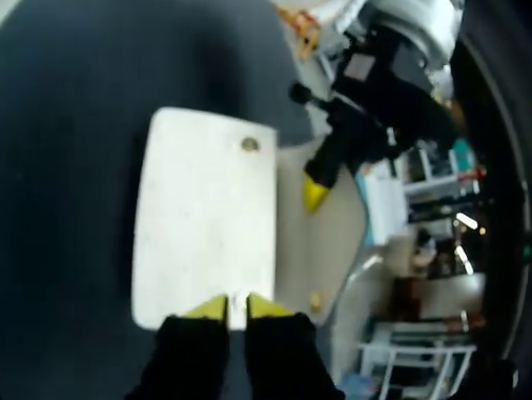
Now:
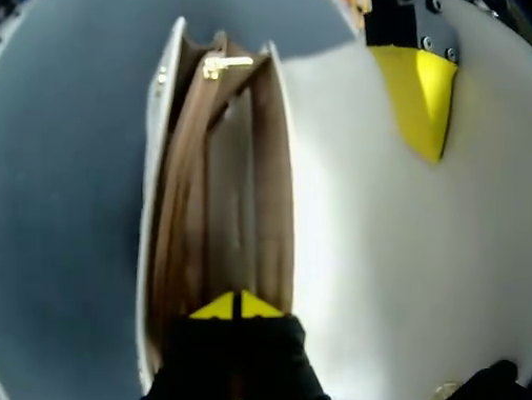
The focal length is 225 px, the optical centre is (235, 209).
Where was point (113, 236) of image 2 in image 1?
[116, 244]
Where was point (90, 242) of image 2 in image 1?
[96, 249]
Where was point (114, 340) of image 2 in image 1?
[114, 335]
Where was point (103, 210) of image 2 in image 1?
[107, 221]
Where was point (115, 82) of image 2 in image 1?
[116, 106]
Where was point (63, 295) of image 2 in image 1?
[67, 297]
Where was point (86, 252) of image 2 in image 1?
[92, 257]
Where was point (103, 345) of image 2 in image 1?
[104, 341]
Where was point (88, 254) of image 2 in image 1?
[93, 259]
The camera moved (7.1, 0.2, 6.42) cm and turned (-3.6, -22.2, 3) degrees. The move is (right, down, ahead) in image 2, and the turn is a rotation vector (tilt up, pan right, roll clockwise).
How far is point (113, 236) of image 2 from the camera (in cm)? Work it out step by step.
In image 1: (116, 244)
Lens distortion: too large to triangulate
Estimated depth: about 17.0 cm
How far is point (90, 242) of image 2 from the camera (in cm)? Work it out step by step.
In image 1: (96, 249)
Lens distortion: too large to triangulate
Estimated depth: about 16.3 cm
